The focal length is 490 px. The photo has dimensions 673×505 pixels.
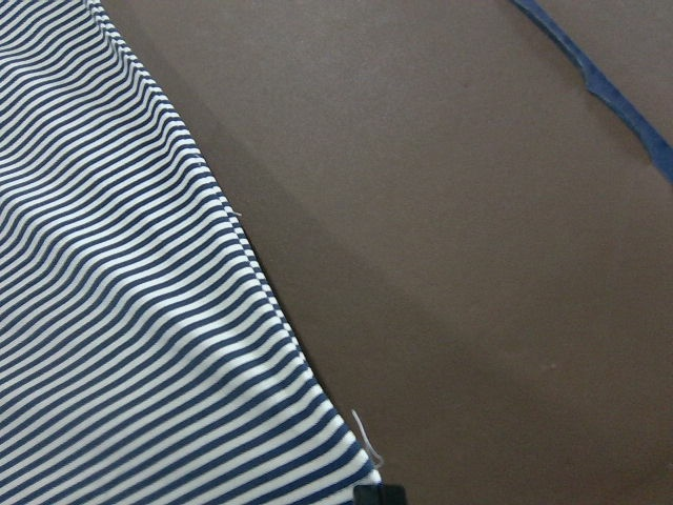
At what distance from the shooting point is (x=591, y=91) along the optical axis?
0.213 meters

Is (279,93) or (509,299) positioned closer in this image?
(509,299)

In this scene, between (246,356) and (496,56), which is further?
(496,56)

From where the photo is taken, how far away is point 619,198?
8.02 inches

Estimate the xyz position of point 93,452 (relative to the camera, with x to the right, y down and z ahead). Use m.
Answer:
(-0.101, 0.083, 0.199)

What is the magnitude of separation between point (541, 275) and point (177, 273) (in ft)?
0.517

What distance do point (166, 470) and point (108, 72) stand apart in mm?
198

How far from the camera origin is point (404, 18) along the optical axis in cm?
23.6

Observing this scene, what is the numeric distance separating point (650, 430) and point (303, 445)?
13.4 cm

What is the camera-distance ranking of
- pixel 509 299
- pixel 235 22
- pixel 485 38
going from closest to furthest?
pixel 509 299 → pixel 485 38 → pixel 235 22

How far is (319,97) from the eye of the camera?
23.9 centimetres

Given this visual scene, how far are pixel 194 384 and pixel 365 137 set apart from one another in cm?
13.3

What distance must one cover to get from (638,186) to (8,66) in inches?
12.90

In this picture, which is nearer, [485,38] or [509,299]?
[509,299]

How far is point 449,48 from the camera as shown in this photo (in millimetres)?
229

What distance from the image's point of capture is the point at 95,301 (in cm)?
22.0

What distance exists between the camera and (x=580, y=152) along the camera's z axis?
0.210 metres

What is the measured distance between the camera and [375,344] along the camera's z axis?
213 millimetres

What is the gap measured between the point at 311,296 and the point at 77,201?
127mm

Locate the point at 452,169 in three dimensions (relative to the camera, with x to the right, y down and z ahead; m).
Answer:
(0.052, -0.037, 0.220)

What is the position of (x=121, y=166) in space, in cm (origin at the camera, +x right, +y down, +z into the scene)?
(-10.7, -4.2, 24.1)

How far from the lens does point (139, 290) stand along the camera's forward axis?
214mm

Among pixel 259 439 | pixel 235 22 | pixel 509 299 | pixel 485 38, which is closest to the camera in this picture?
pixel 259 439
